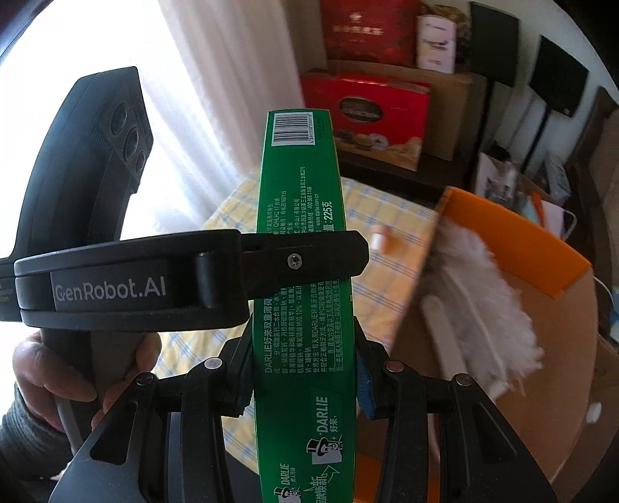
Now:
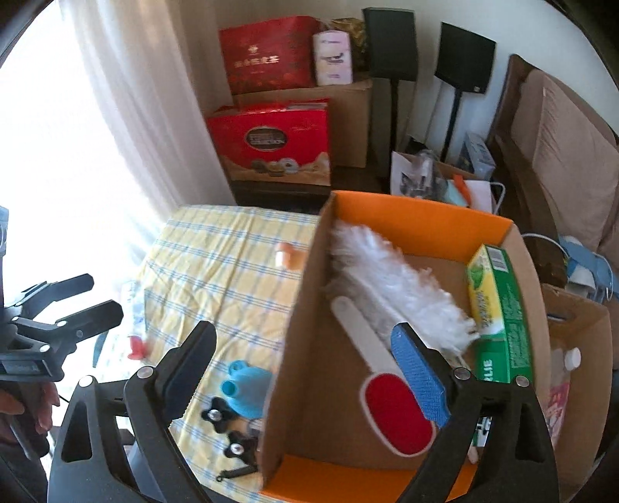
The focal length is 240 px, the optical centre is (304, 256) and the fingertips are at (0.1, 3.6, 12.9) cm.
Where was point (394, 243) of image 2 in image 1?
[496, 256]
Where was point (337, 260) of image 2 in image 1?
[438, 258]
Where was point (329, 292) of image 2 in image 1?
[421, 288]
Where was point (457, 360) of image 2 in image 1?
[516, 383]
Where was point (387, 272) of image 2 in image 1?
[487, 284]
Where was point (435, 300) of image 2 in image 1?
[520, 322]
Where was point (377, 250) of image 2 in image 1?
[482, 259]
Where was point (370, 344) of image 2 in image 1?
[450, 351]
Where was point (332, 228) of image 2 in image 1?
[440, 224]
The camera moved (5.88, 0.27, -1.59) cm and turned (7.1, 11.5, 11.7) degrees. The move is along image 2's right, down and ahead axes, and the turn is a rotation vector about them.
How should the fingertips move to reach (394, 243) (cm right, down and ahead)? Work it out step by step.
In image 1: (496, 256)
Lens distortion: too large to triangulate
Estimated depth ≈ 28.7 cm
Right of the camera ≈ 11.3 cm
Down from the camera ≈ -1.6 cm
Offset = (right, down, depth) - fingertips = (11.3, -1.6, 28.7) - (0.1, 3.6, 12.9) = (11.2, -5.2, 15.8) cm
Is that point where the fingertips would close? no
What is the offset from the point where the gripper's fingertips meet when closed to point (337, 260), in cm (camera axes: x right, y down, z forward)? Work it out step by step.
In image 1: (438, 258)
Lens distortion: too large to triangulate
Estimated depth ≈ 26.4 cm
Right of the camera = (x - centre x) × depth / focal length = (337 - 304) × 26.4 / 240 = 3.6 cm
Down from the camera = (y - centre y) × depth / focal length = (260 - 256) × 26.4 / 240 = 0.4 cm
Offset = (right, down, depth) - fingertips = (3.6, 0.4, 26.4) - (0.1, 3.6, 12.9) = (3.5, -3.2, 13.5) cm
Is that point where the fingertips would close? no
